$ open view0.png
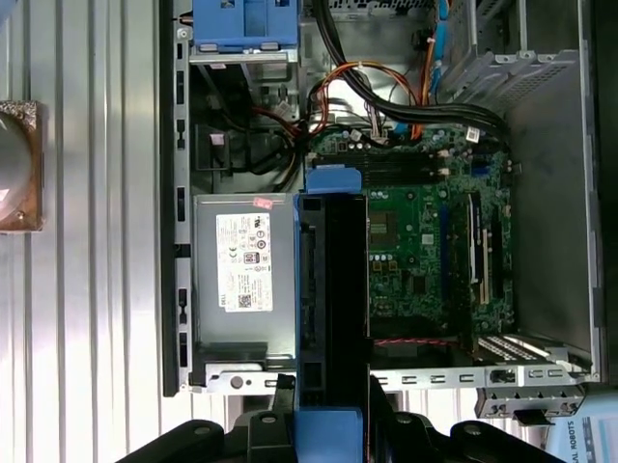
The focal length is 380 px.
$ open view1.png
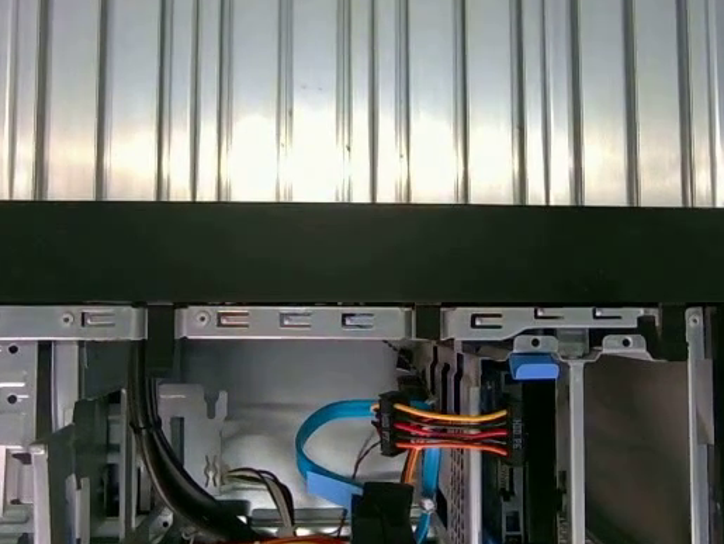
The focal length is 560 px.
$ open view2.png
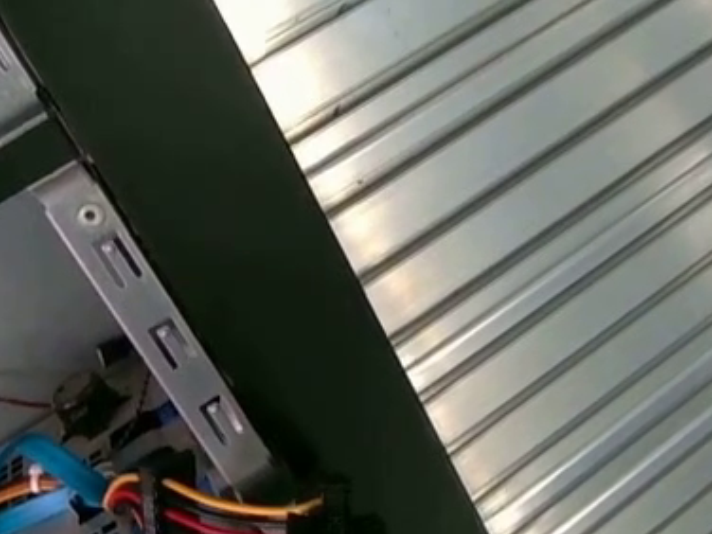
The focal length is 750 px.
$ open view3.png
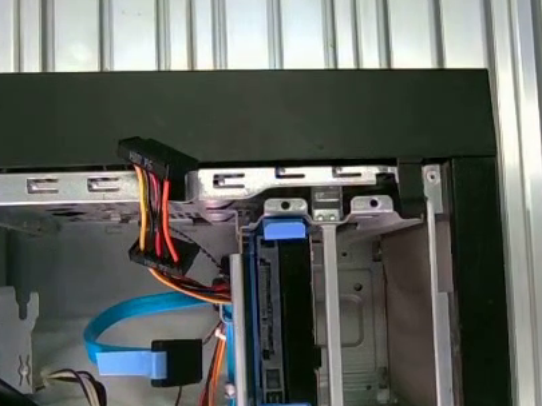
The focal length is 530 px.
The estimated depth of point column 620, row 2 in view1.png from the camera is 15.7 inches.
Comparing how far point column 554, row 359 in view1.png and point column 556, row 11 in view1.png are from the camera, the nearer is point column 554, row 359 in view1.png.
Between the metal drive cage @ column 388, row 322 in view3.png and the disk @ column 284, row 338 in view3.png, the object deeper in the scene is the metal drive cage.
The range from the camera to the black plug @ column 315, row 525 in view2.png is 6.0 inches.
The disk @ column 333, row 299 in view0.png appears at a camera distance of 5.1 inches.
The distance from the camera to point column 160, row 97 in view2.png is 5.5 inches.
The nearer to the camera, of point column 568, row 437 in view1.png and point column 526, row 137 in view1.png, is point column 568, row 437 in view1.png.
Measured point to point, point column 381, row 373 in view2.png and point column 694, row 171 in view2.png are 13.4 inches apart.
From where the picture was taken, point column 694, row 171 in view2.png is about 17.6 inches away.
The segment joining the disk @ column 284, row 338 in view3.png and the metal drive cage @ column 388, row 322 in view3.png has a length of 6.3 inches.
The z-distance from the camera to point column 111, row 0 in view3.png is 15.3 inches.
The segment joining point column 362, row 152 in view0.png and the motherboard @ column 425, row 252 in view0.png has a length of 5.4 inches.
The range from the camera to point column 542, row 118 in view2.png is 15.5 inches.
